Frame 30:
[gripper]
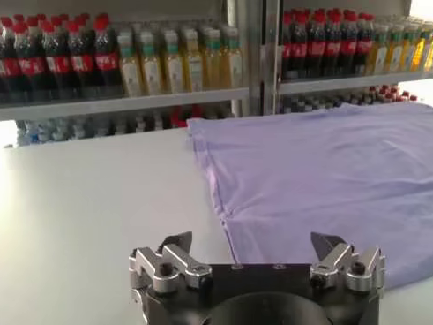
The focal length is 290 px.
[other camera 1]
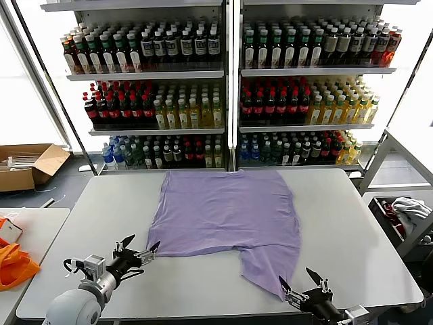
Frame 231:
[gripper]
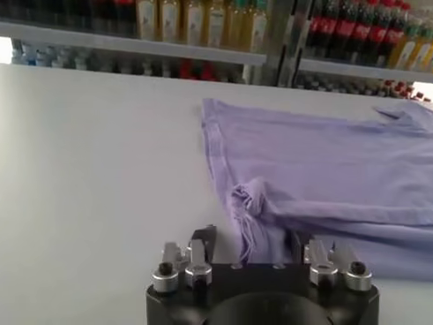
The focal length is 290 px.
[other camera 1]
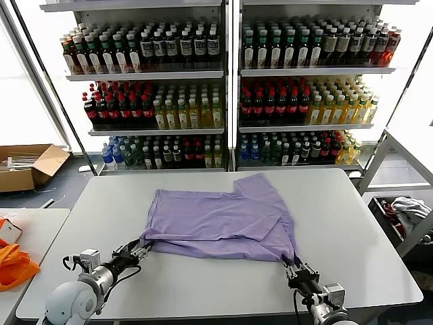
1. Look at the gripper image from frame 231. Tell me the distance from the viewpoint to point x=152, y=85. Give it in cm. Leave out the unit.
43.6
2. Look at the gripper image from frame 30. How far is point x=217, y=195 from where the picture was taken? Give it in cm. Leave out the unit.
35.5
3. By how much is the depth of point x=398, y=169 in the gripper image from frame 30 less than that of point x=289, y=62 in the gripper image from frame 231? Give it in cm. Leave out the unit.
54.0
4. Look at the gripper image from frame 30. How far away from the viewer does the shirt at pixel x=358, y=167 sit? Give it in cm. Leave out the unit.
40.3
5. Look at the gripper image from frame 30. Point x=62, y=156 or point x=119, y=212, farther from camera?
point x=62, y=156
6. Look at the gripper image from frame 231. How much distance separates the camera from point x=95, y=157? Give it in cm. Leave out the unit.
28.4
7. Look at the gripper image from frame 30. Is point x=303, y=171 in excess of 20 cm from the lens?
yes
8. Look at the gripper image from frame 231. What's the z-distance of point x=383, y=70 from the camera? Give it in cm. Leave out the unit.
108.4
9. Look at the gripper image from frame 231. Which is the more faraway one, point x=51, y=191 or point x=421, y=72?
point x=421, y=72
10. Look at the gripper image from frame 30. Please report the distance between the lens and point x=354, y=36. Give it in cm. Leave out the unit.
107.8
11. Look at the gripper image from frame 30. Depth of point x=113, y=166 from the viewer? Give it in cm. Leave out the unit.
43.8
